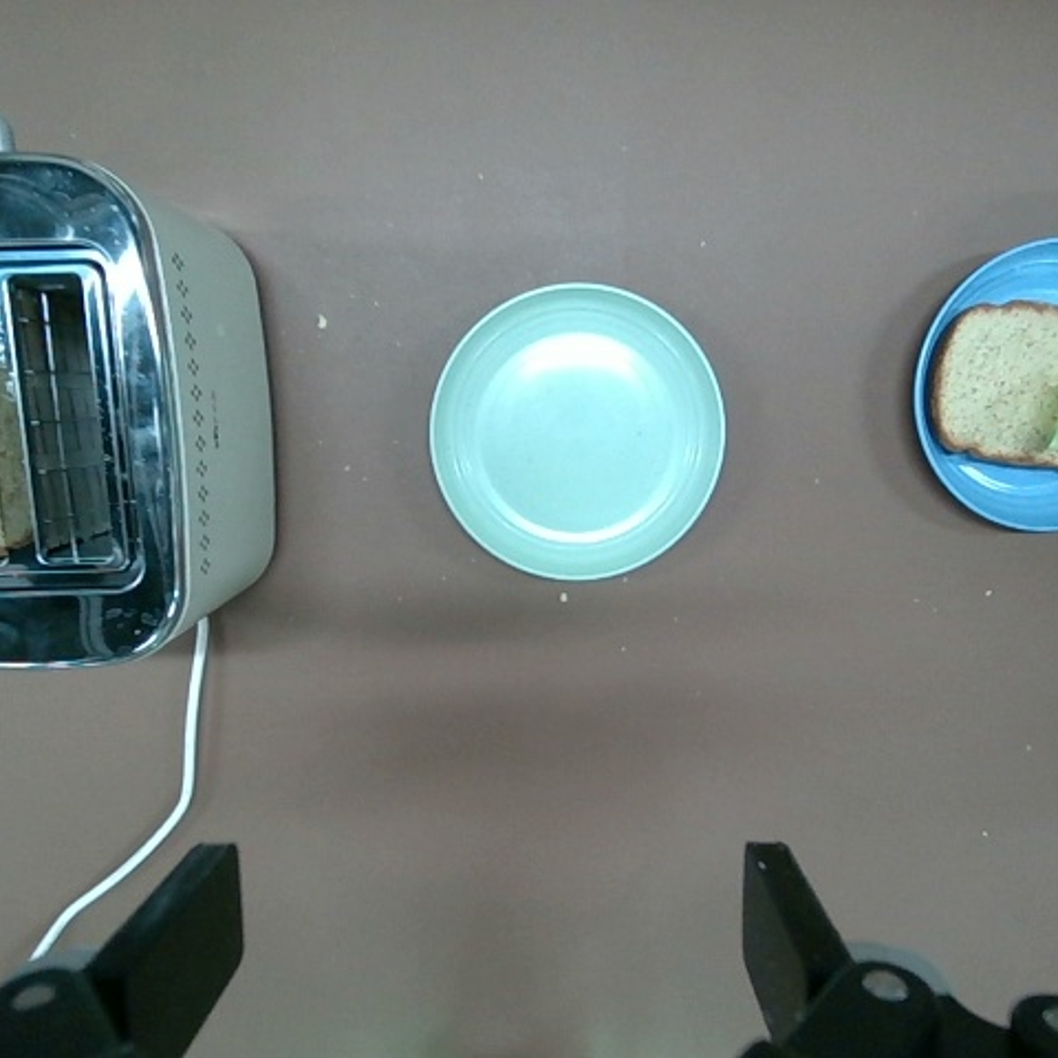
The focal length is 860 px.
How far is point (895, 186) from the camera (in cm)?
57.5
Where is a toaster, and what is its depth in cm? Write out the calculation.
Pixel: (113, 307)
Edges: (39, 155), (71, 665)
Size in pixels = sqrt((71 - 39)**2 + (665 - 155)**2) = 511 px
Actual size ~ 24.3 cm
Distance from the camera = focal length * actual size / size in pixels = 860 * 24.3 / 511 = 40.9 cm
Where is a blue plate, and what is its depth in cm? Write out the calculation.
Pixel: (578, 406)
Edges: (430, 432), (724, 432)
Size in pixels = 724 - 430 = 294 px
Actual size ~ 19.7 cm
Distance from the camera = focal length * actual size / size in pixels = 860 * 19.7 / 294 = 57.6 cm
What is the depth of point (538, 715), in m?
0.630
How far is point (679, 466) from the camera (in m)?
0.588
